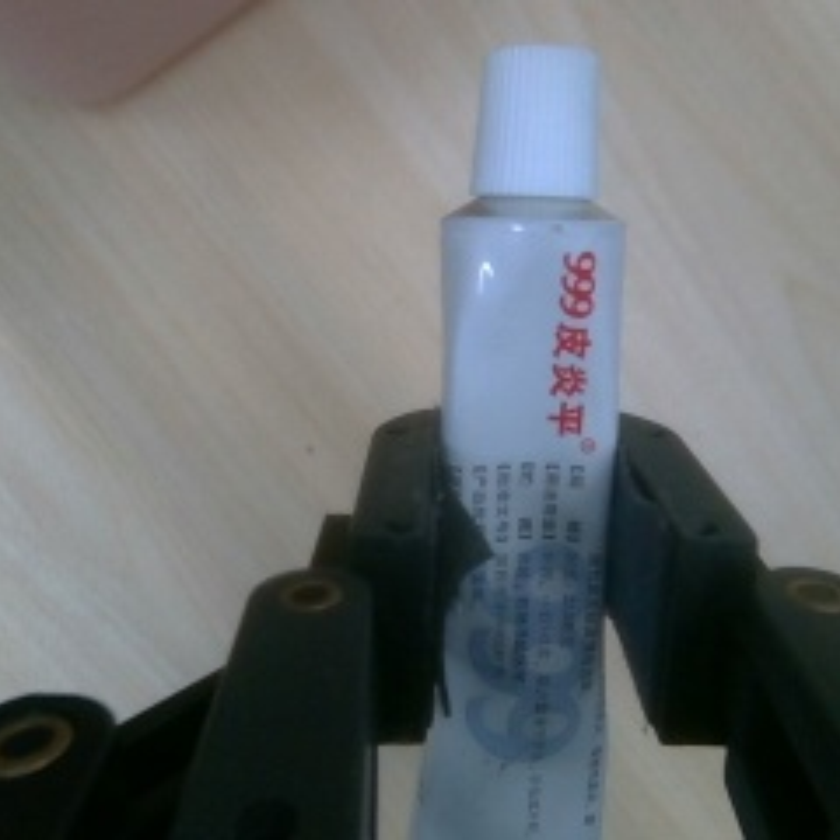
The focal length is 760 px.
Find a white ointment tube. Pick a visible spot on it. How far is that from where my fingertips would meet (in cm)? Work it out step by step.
Where the fingertips would meet: pixel (506, 464), depth ≈ 11.2 cm
White ointment tube: pixel (530, 369), depth ≈ 8.5 cm
Forward = object depth − fingertip depth = 8.5 − 11.2 = -2.7 cm
Right of the fingertips ≈ 0.1 cm
Down from the fingertips ≈ -1.2 cm
Total distance = √(forward² + right² + down²) = √((-2.7)² + 0.1² + (-1.2)²) = 3.0 cm
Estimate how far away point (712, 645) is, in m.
0.074
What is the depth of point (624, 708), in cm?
21.1
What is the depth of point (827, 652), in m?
0.061
